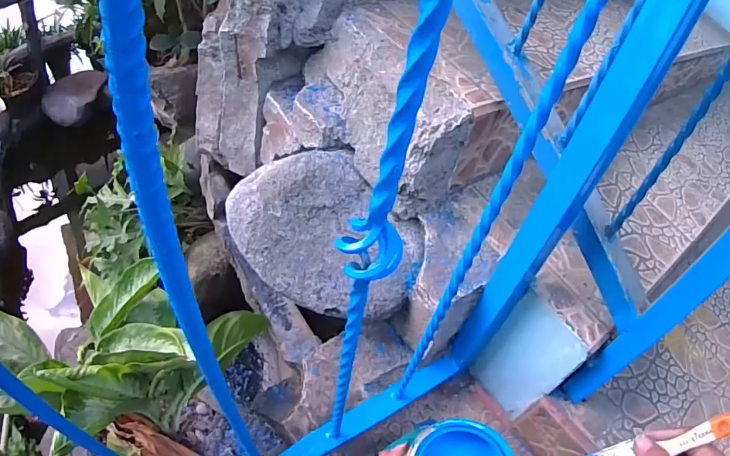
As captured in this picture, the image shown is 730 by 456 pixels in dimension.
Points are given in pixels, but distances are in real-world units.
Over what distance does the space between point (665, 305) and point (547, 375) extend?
236 millimetres

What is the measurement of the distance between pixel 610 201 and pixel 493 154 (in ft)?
0.777

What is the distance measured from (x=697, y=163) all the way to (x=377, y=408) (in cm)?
86.6

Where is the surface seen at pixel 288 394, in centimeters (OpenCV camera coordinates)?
(-15.3, 30.7, 84.7)

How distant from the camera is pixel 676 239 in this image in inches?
27.57

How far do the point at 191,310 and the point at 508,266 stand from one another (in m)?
0.432

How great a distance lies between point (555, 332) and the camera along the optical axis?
58.9 centimetres

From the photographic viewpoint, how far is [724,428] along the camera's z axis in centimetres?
31.3

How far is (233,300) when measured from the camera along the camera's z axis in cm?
125.5

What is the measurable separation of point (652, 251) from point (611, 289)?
229mm

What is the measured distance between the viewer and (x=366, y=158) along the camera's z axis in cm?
66.9

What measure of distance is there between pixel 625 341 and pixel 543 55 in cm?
47.9

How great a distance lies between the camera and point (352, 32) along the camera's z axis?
0.686 m

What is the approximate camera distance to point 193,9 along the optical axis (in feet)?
3.718

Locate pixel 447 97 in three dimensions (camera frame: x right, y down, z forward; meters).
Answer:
(0.103, -0.168, 0.590)

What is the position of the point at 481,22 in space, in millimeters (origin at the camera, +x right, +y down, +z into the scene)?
(136, -255, 538)

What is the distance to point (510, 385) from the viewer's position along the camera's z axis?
0.733m

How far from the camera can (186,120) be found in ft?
3.934
